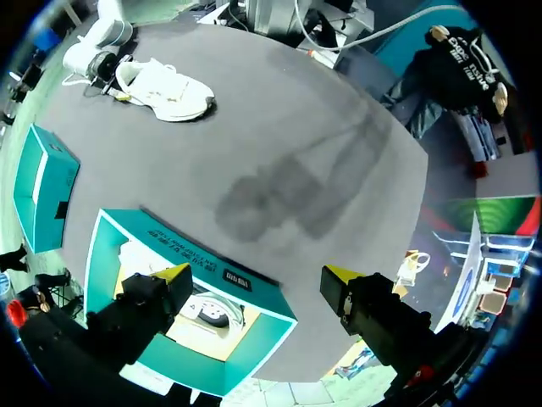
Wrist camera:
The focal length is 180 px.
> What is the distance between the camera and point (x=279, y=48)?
15.5 inches
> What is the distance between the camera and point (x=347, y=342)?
16.1 inches
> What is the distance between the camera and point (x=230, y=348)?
13.8 inches
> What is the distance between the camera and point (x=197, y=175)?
14.2 inches
